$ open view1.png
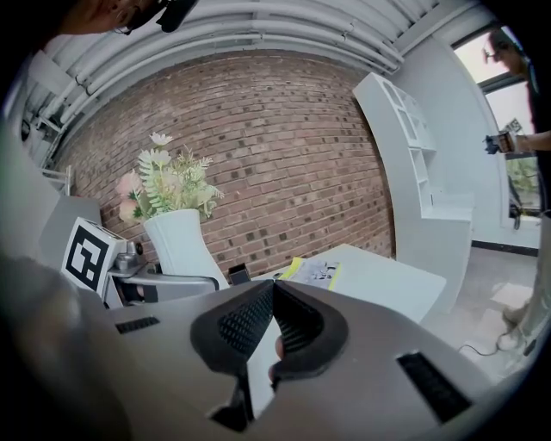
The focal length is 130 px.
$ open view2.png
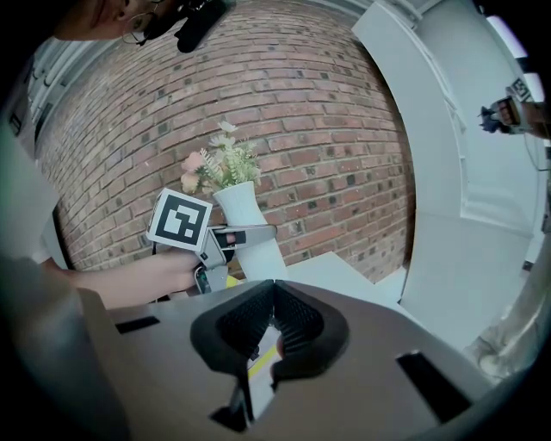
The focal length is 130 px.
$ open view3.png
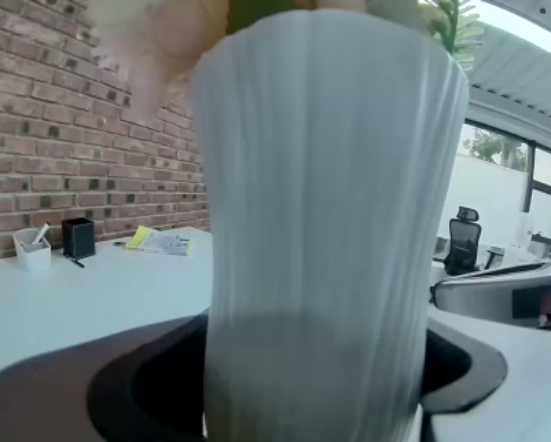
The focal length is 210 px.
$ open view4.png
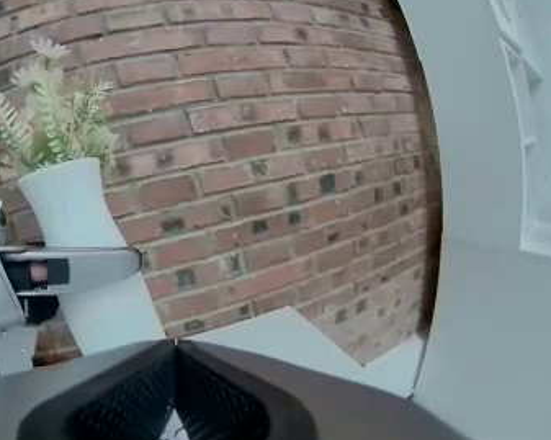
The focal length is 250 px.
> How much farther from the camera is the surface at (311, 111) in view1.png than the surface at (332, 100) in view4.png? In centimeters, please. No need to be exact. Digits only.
16
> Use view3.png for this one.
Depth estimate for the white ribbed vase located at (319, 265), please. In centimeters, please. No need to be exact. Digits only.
6
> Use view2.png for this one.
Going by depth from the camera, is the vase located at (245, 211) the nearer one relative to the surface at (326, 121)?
yep
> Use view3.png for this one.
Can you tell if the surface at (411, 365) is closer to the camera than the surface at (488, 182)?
yep
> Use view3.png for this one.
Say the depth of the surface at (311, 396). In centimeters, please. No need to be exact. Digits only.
6
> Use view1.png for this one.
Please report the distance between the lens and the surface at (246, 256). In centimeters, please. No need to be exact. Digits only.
71
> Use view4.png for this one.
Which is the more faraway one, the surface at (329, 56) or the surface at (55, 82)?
surface at (329, 56)
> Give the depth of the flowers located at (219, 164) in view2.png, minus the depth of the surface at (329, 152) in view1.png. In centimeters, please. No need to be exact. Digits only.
-60
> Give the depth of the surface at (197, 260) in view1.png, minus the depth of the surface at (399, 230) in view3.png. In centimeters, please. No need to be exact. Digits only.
8
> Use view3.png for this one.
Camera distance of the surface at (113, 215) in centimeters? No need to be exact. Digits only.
80
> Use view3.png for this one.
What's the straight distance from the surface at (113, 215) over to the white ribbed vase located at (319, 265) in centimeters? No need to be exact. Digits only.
103
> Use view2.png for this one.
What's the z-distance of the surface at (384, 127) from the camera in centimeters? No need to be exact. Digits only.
44
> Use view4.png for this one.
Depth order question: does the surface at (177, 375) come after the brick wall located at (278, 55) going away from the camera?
nope
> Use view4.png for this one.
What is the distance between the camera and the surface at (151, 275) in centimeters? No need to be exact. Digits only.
41
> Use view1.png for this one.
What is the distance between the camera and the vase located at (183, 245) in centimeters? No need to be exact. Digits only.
13
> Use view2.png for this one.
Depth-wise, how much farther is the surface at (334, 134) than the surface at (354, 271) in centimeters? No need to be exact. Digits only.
10
